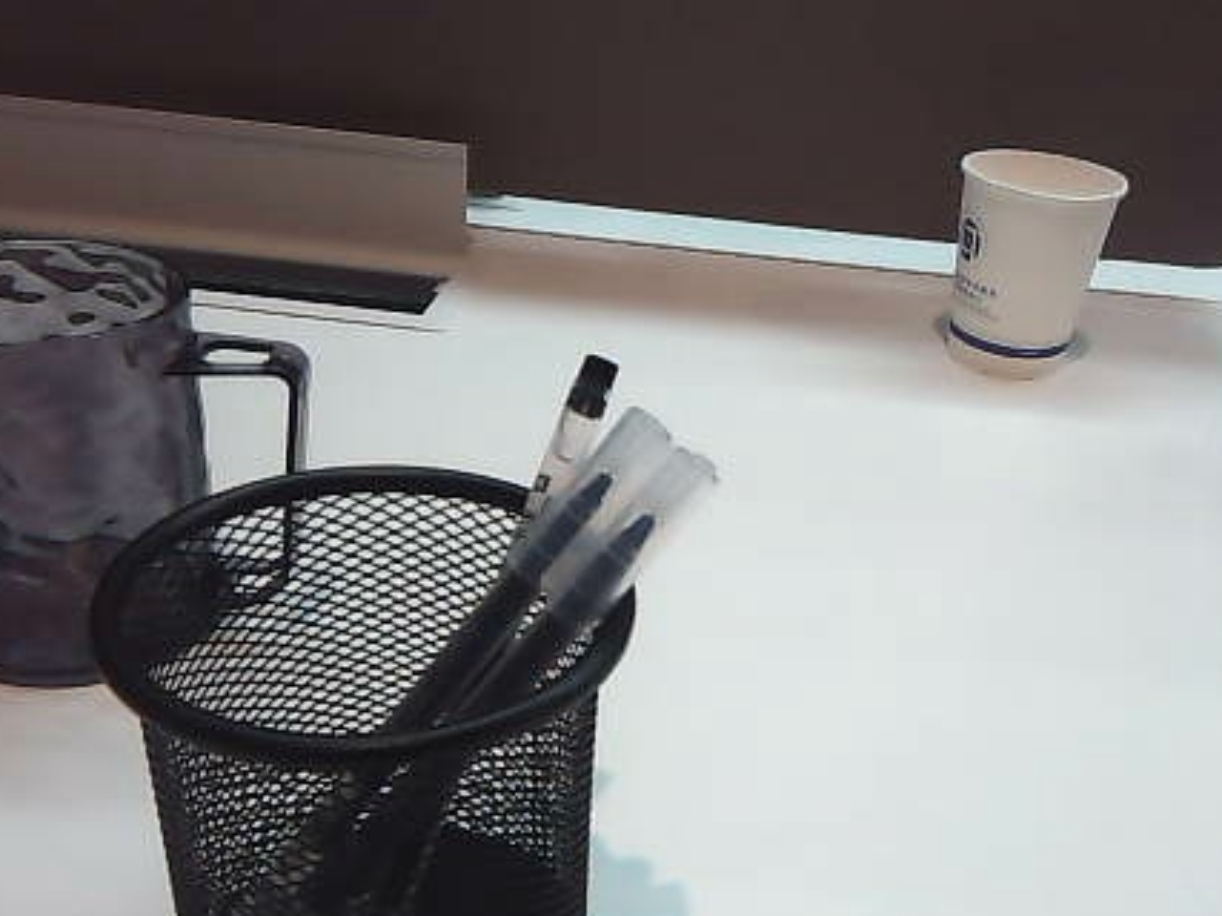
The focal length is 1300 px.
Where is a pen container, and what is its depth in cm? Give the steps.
Position in the image: (379, 885)
Opposite edges: (168, 848), (592, 749)
Size in pixels = sqrt((592 - 168)^2 + (848 - 749)^2) = 435 px
True size: about 7.3 cm
Depth = focal length * true size / size in pixels = 1300 * 7.3 / 435 = 21.8 cm
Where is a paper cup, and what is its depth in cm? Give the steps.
Position in the image: (1034, 207)
Opposite edges: (1027, 377), (1046, 152)
Size in pixels = sqrt((1046 - 1027)^2 + (377 - 152)^2) = 226 px
True size: about 10.2 cm
Depth = focal length * true size / size in pixels = 1300 * 10.2 / 226 = 58.7 cm
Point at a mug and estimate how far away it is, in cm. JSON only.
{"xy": [35, 364], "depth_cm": 30.2}
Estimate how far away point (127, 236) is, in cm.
65.8
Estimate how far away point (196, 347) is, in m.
0.338
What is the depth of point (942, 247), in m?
0.706
